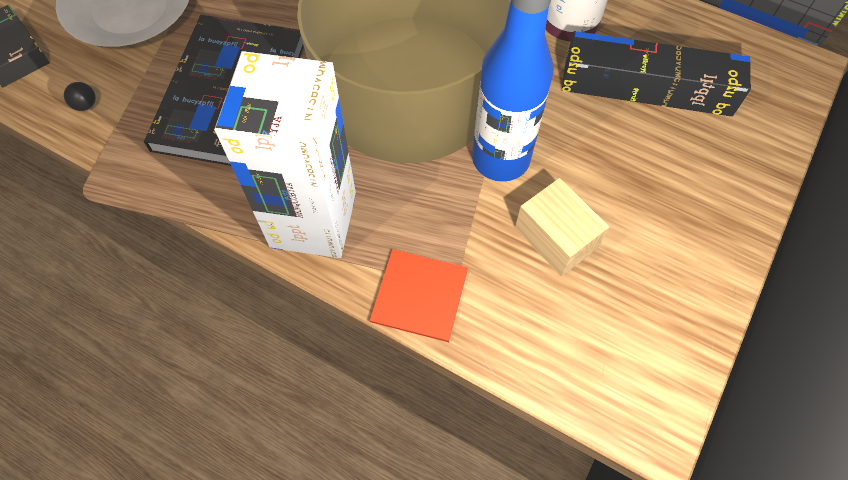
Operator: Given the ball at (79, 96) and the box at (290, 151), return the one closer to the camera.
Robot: the box
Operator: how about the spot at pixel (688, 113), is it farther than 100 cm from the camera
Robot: nope
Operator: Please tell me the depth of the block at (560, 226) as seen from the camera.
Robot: 62.0 cm
